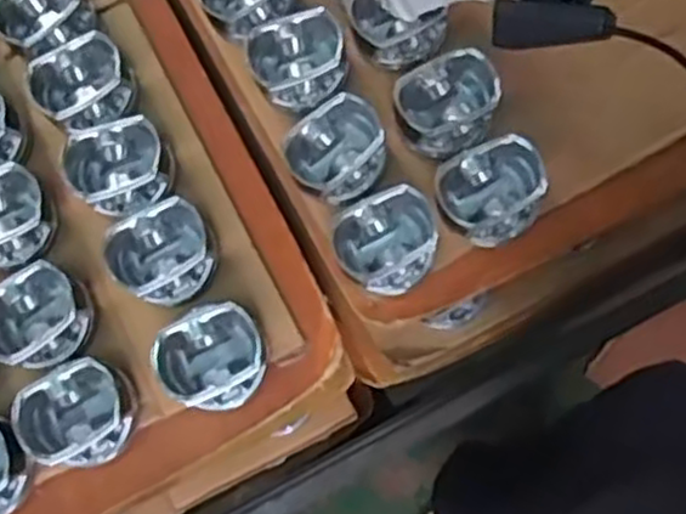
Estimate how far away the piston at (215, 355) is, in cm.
58.6
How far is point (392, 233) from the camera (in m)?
0.589
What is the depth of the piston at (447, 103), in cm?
63.9
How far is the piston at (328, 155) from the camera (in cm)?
63.2
